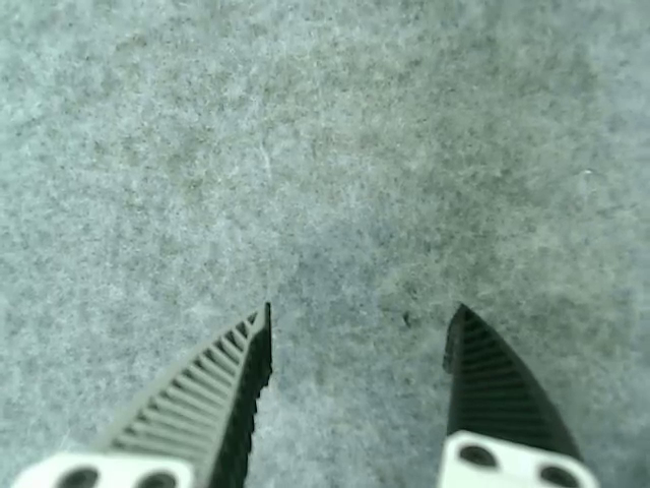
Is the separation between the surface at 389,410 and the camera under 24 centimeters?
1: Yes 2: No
1
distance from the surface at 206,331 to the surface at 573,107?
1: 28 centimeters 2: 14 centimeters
2
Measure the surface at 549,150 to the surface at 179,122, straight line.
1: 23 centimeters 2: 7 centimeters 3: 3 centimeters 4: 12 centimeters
4
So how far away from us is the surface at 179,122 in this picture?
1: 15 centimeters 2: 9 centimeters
1
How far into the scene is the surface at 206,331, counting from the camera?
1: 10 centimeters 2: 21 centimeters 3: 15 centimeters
3
